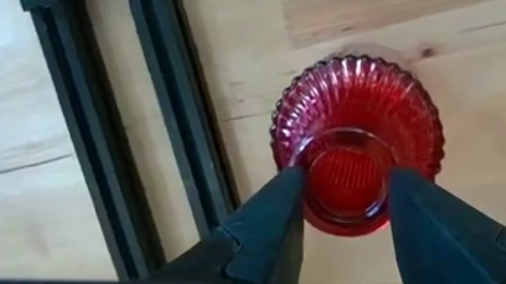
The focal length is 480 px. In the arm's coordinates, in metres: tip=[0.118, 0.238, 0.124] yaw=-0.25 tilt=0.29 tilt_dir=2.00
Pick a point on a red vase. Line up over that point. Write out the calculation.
Red vase: pixel (357, 126)
Where the gripper would land: (356, 178)
Error right in the image ~ -0.001 m
Error up in the image ~ 0.012 m
Image right, in the arm's axes = (cos(yaw), sin(yaw)) = (cos(-0.25), sin(-0.25)) = (0.969, -0.247)
Image up, in the arm's axes = (-sin(yaw), cos(yaw)) = (0.247, 0.969)
Move = error right * image right + error up * image up = -0.001 * (0.969, -0.247) + 0.012 * (0.247, 0.969) = (0.002, 0.012) m
Target = tip + move = (0.118, 0.238) + (0.002, 0.012) = (0.120, 0.250) m
Length of the move = sqrt(0.002**2 + 0.012**2) = 0.012 m
Lined up before the move (within 0.02 m)? 0.012 < 0.02, so yes
